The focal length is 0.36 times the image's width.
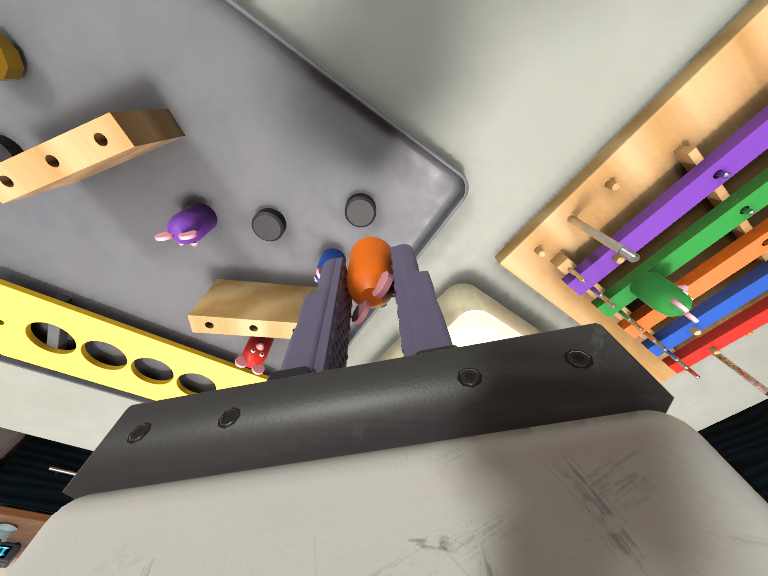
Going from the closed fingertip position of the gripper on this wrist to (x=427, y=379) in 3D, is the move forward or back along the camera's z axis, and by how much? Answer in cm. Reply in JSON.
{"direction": "back", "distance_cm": 9.2}

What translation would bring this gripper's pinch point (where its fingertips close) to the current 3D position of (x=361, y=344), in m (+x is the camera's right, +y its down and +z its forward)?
(-0.019, 0.075, 0.190)

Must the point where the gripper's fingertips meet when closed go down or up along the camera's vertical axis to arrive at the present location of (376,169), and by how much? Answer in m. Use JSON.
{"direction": "up", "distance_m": 0.084}

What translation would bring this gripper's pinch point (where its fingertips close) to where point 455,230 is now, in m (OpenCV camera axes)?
(0.071, -0.042, 0.118)

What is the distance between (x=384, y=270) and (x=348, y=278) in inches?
0.69

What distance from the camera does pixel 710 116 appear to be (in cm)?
21.3

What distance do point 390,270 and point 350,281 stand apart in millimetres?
19

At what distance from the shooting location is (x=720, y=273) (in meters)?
0.258

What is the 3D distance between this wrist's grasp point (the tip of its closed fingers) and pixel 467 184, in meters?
0.127

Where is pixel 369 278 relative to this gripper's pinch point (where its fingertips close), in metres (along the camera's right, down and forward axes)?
(0.000, 0.006, -0.022)

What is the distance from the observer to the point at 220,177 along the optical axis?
23.5 cm

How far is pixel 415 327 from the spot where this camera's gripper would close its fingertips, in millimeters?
66

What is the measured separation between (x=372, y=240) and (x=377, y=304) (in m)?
0.038

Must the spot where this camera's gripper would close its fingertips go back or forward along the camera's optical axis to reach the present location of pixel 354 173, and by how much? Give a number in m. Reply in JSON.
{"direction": "forward", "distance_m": 0.084}

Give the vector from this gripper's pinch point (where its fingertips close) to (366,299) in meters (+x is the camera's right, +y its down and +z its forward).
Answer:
(-0.001, 0.015, -0.020)

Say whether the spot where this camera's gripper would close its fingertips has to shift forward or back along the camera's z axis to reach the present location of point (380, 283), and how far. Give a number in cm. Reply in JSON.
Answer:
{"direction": "back", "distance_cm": 2.5}

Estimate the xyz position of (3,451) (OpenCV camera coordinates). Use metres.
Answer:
(-1.438, 0.618, 1.125)

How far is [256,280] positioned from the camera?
0.940 ft

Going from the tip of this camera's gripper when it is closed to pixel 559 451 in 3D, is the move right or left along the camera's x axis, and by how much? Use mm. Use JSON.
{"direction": "right", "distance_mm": 32}

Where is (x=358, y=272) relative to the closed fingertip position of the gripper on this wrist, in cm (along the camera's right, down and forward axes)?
(-0.5, 0.3, -1.9)
